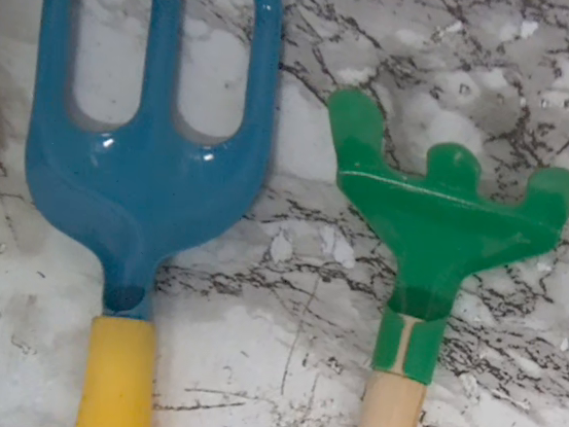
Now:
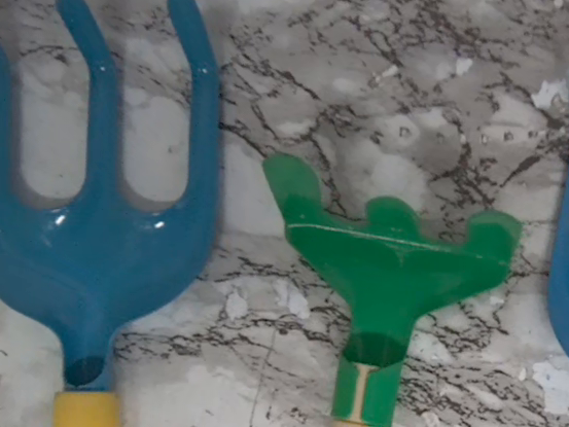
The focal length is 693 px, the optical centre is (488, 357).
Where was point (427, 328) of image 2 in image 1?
[472, 289]
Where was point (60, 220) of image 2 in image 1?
[109, 144]
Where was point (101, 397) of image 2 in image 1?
[139, 326]
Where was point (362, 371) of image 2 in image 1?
[407, 323]
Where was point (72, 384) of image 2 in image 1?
[111, 310]
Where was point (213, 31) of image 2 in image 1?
out of view
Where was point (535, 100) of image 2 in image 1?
out of view
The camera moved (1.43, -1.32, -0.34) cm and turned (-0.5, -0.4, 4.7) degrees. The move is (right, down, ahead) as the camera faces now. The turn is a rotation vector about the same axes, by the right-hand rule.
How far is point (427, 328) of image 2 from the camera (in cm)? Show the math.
Same point in image 1: (472, 289)
Lens distortion: small
Corrected for the turn = (472, 289) rotated by (0.5, 0.4, -4.7) degrees = (471, 284)
Disparity in x = 471 − 427 = 44 px
Pixels from centre = 471 − 488 = -17 px
Depth = (focal length × move right − pixels from centre × move ahead) ÷ disparity = (693 × 1.43 − (-17) × (-0.34)) ÷ 44 = (990.99 − 5.78) ÷ 44 = 985.21 ÷ 44 = 22.4 cm
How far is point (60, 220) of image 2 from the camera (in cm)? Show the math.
Same point in image 1: (109, 144)
Lens distortion: small, but non-square pixels can throw off triangulation
Depth by eye ≈ 21.5 cm
